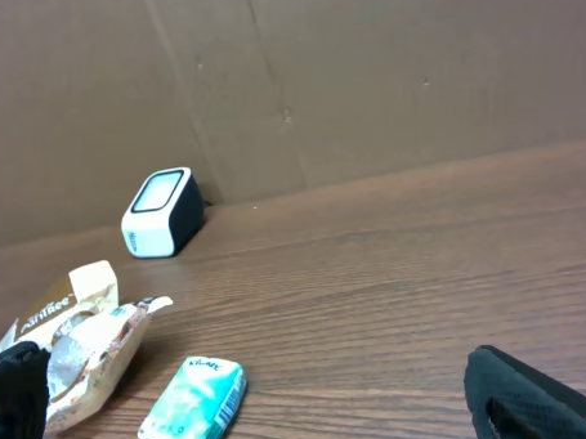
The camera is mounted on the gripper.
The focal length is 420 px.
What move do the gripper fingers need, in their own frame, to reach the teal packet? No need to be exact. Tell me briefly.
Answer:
2 inches left, 7 inches down and 5 inches forward to get there.
